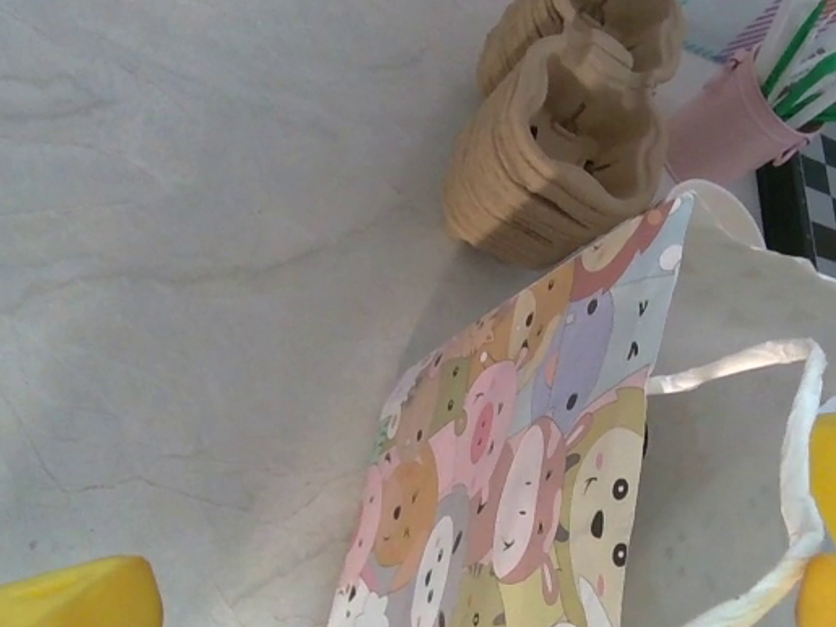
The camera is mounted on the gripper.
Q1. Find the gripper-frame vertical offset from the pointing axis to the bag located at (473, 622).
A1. 9.6cm down

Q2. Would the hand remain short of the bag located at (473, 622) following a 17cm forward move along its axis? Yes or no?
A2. No

